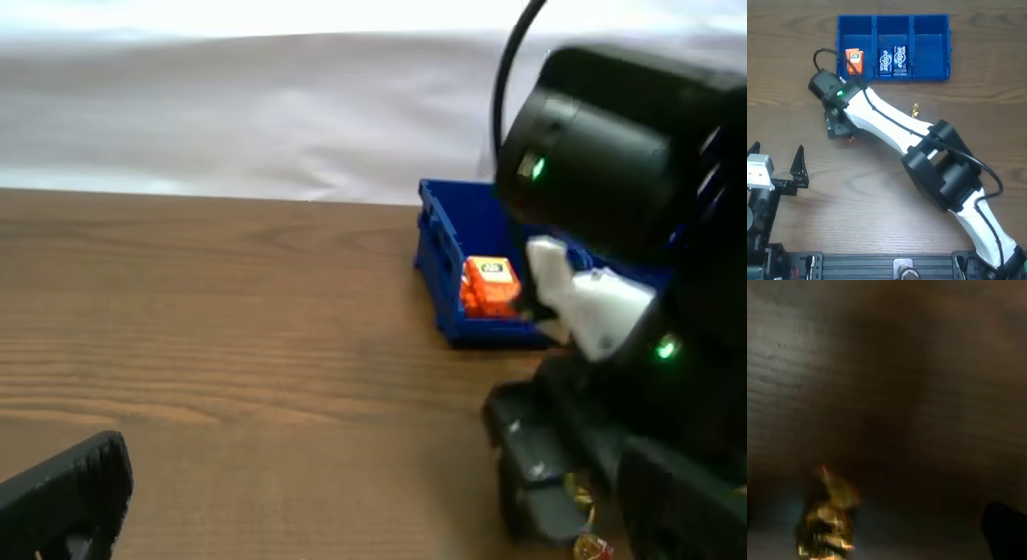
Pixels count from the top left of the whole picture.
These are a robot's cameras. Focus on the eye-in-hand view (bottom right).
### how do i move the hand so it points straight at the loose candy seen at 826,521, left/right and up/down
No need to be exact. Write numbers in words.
Left by fifteen millimetres, then down by three millimetres

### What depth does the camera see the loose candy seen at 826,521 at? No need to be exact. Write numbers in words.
Ninety-five millimetres

